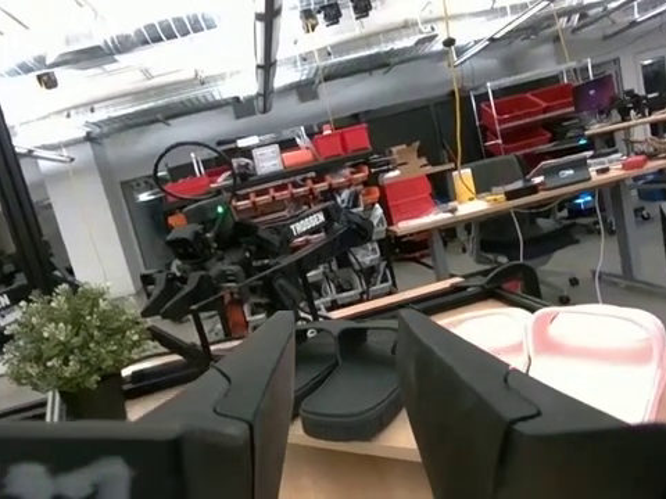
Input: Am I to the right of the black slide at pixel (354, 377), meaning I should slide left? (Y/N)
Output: N
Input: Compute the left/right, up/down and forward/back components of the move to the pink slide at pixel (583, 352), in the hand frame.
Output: right by 23.2 cm, down by 16.0 cm, forward by 23.3 cm
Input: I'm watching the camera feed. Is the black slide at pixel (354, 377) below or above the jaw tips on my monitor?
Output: below
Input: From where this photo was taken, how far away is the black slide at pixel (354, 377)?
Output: 46.5 cm
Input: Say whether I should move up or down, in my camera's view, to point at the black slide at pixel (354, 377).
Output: down
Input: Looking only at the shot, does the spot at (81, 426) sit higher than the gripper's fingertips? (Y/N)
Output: N
